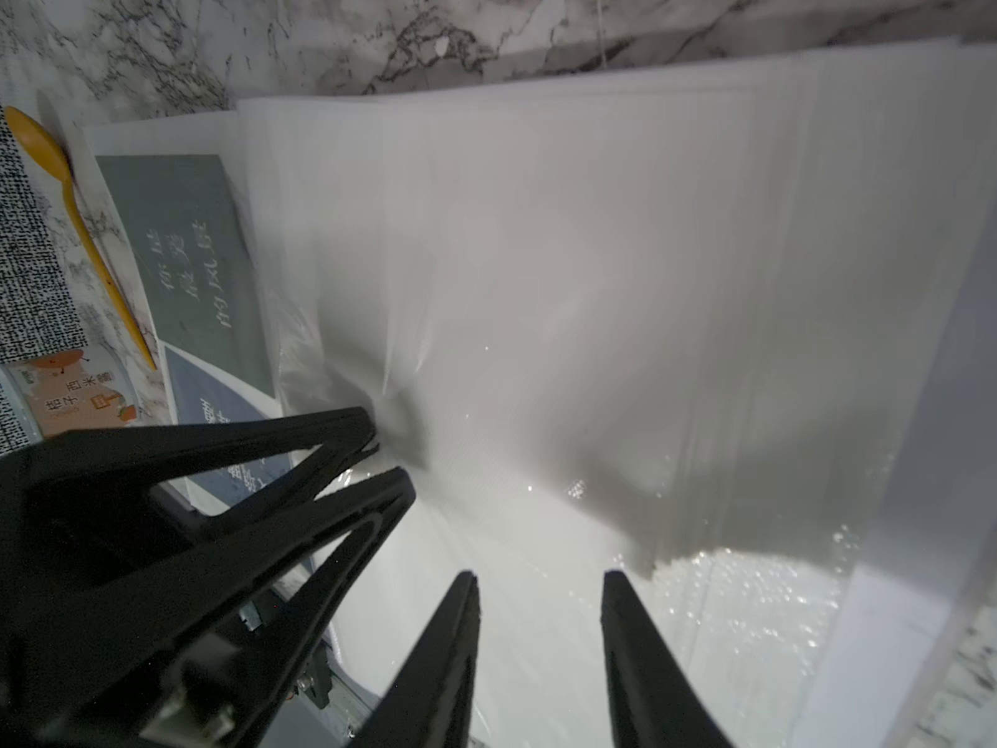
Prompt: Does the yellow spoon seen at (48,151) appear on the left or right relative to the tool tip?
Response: left

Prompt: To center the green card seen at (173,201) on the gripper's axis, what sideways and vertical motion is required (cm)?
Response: left by 17.9 centimeters, up by 6.3 centimeters

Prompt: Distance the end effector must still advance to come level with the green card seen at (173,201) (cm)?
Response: roughly 14.8 centimeters

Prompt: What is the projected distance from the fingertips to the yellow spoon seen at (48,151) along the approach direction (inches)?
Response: roughly 9.9 inches

